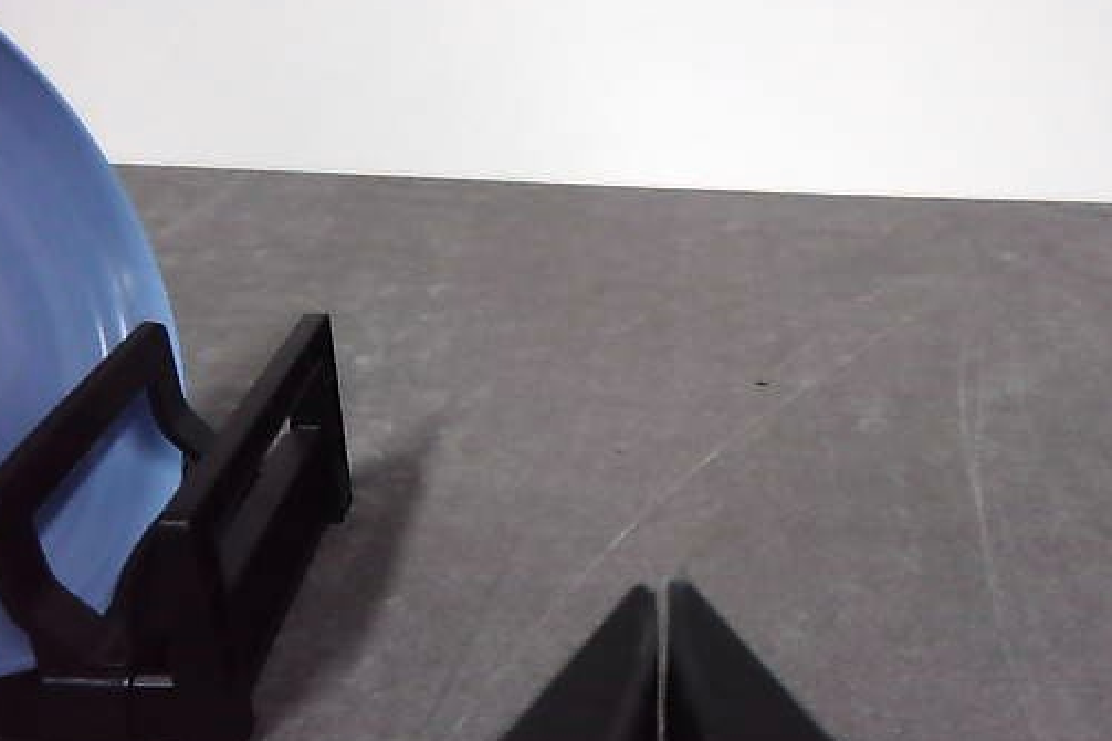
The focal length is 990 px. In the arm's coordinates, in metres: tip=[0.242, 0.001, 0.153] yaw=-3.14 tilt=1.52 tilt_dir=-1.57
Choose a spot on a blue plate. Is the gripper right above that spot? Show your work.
Blue plate: at (34, 335)
Where the gripper would land: below the image
Offset right in the image ≈ -0.205 m
Offset up in the image ≈ 0.205 m
Image right, in the arm's axes = (cos(yaw), sin(yaw)) = (cos(-3.14), sin(-3.14)) = (-1.000, -0.002)
Image up, in the arm's axes = (-sin(yaw), cos(yaw)) = (0.002, -1.000)
Move = offset right × image right + offset up × image up = -0.205 × (-1.000, -0.002) + 0.205 × (0.002, -1.000) = (0.205, -0.205) m
New position = tip + move = (0.242, 0.001) + (0.205, -0.205) = (0.447, -0.204) m
Length of the move = √(0.205² + (-0.205)²) = 0.290 m
Lined up (within 0.02 m)? 0.290 ≥ 0.02, so no
